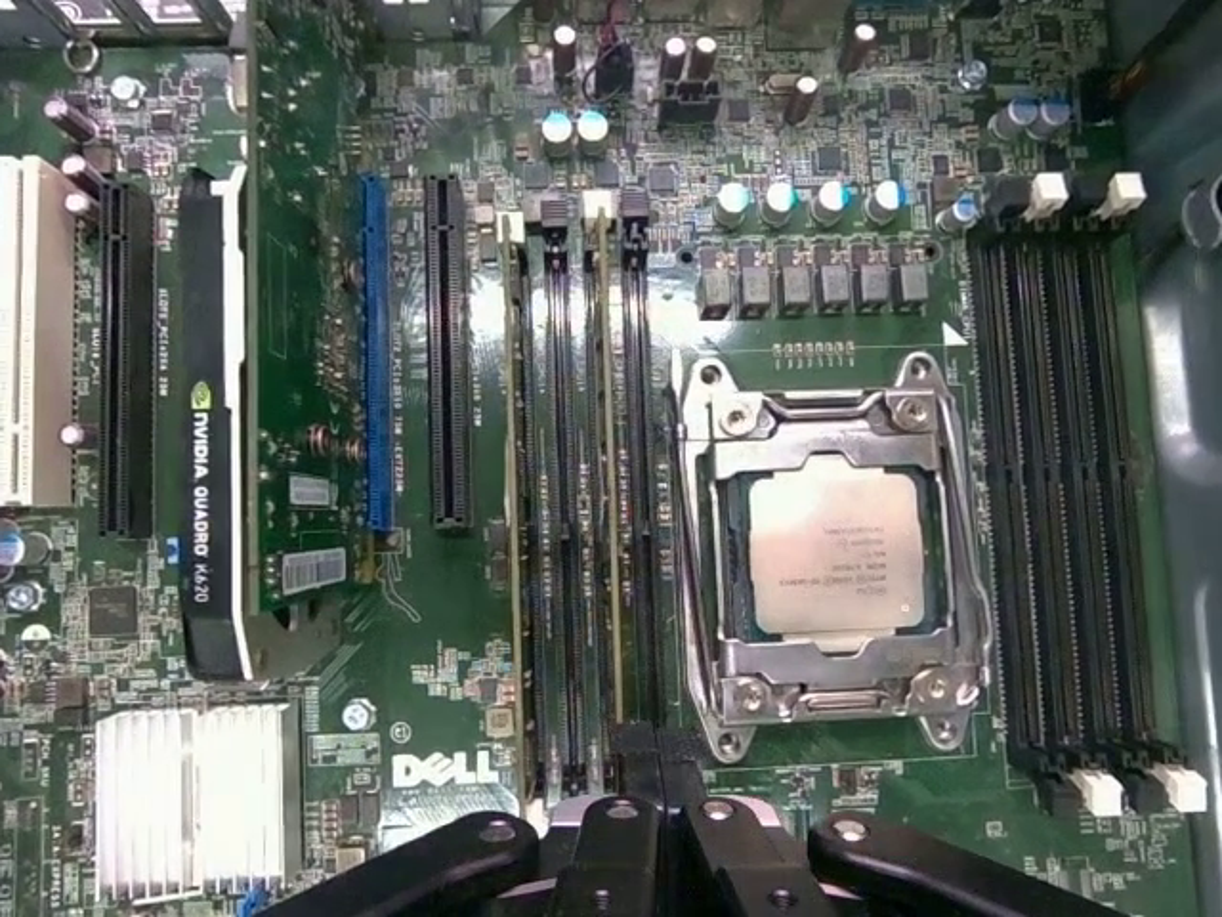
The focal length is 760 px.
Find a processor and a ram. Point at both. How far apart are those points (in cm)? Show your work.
Processor: pixel (831, 554), depth ≈ 18.9 cm
Ram: pixel (611, 480), depth ≈ 19.5 cm
Gap across the image ≈ 5.8 cm
Depth gap = 19.5 − 18.9 = 0.6 cm
Straight-line distance = √(gap across the image² + depth gap²) = √(5.8² + 0.6²) = 5.8 cm
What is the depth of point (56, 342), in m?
0.186
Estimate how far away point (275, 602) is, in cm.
13.0
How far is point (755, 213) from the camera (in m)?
0.203
